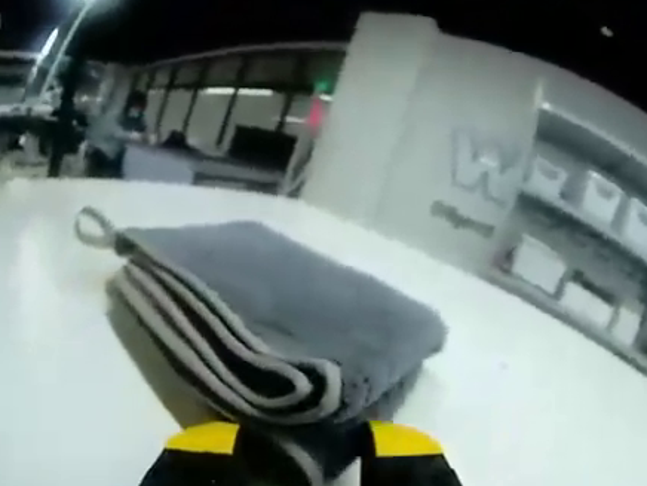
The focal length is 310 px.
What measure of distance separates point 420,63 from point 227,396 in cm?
285.0

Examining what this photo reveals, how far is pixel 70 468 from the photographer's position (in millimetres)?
60

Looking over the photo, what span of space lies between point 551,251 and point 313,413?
222.6 centimetres

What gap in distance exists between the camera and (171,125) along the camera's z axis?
4558mm

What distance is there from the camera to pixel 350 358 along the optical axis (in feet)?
0.358

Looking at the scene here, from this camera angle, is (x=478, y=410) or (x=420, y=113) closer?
(x=478, y=410)

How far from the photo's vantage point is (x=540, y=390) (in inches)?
9.42

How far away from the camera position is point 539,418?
187 mm

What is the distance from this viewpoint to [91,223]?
0.277 meters

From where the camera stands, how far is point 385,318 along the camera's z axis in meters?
0.158

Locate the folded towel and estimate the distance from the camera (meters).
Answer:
[282,320], 0.127 meters

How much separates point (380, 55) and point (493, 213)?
163.8 cm

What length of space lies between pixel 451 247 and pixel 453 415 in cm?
247.4

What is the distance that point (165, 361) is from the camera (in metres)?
0.137

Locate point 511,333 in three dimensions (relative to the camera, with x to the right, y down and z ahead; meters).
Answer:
(0.279, 0.123, 0.392)

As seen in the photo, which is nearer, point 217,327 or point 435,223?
point 217,327

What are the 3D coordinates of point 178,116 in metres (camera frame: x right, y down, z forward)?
(-2.283, -2.131, 4.478)
